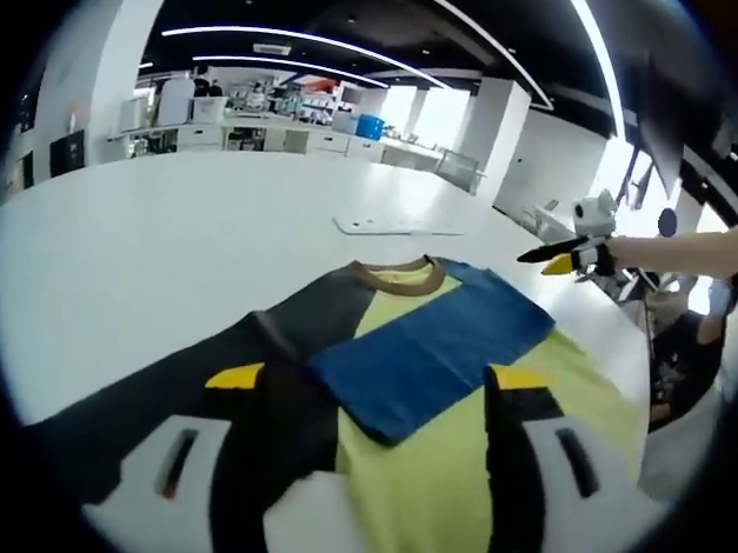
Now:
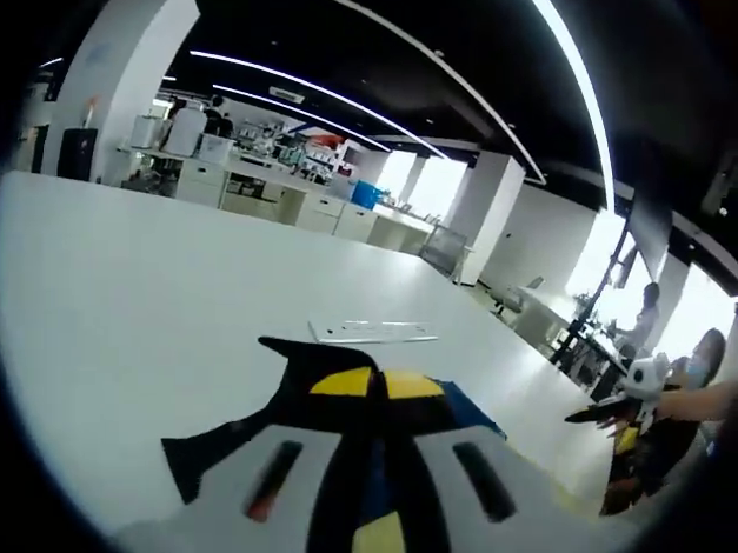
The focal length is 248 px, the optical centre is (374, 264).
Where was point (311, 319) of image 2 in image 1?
[335, 216]
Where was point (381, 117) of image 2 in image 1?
[375, 53]
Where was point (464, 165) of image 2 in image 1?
[466, 93]
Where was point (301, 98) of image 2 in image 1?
[288, 49]
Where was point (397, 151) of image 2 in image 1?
[395, 86]
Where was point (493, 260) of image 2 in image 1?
[506, 185]
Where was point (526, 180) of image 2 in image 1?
[533, 106]
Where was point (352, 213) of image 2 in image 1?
[358, 146]
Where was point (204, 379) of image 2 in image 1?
[225, 277]
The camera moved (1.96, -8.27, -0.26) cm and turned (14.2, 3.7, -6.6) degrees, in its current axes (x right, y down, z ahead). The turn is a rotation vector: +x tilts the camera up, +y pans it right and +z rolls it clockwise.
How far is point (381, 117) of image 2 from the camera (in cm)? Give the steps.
Same point in image 1: (375, 53)
Lens distortion: too large to triangulate
Depth ≈ 495.6 cm
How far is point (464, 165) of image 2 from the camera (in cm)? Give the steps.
Same point in image 1: (466, 93)
Lens distortion: too large to triangulate
Depth ≈ 550.2 cm
